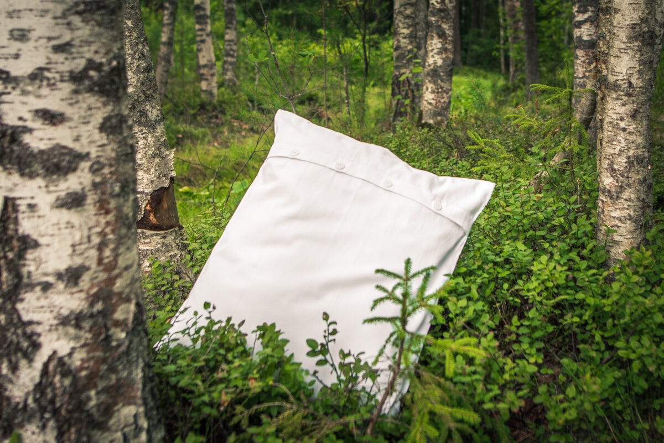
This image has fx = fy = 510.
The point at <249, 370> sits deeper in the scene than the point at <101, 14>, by 16 centimeters.
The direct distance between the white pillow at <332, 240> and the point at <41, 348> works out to 52 centimeters.
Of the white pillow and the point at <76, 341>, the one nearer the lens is the point at <76, 341>.
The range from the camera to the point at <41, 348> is 74 centimeters.
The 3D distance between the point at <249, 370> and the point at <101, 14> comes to 62 centimeters.
